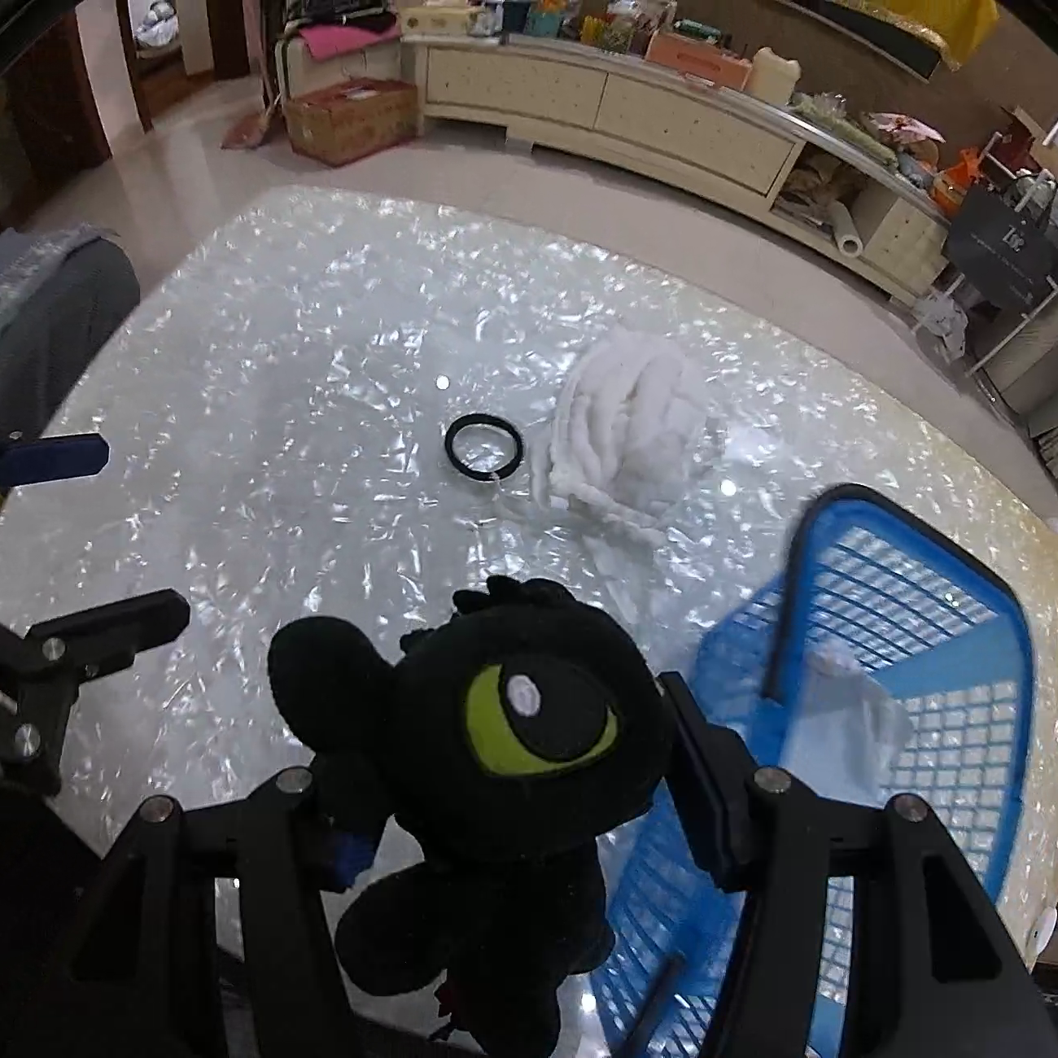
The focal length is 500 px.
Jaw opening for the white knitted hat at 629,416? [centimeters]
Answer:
8.7 centimeters, roughly.
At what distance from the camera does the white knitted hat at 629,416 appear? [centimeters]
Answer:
The depth is 28.4 centimeters.
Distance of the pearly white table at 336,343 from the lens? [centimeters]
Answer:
Estimated at 30.6 centimeters.
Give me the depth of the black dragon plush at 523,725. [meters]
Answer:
I'd estimate 0.080 meters.
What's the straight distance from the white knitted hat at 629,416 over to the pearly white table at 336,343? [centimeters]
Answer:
It comes to 20.6 centimeters.
